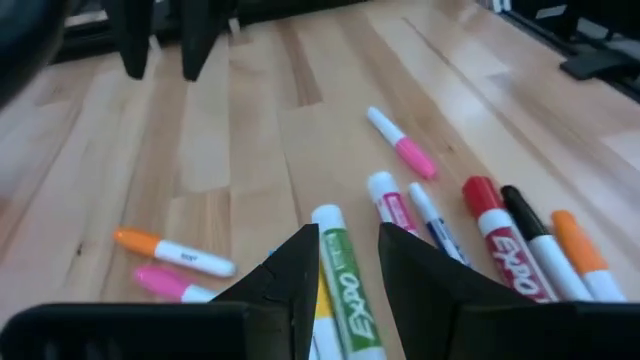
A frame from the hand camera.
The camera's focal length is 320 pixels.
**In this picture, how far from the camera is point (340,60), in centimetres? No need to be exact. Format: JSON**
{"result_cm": 34}

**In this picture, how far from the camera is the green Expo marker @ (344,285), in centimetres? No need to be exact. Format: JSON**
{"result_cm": 16}

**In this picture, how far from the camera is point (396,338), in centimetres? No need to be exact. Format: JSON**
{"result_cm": 16}

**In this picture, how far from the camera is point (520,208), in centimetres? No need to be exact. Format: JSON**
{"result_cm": 18}

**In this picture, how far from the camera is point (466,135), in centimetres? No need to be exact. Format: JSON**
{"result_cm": 24}

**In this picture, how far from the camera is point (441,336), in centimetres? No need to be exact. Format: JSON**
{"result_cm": 6}

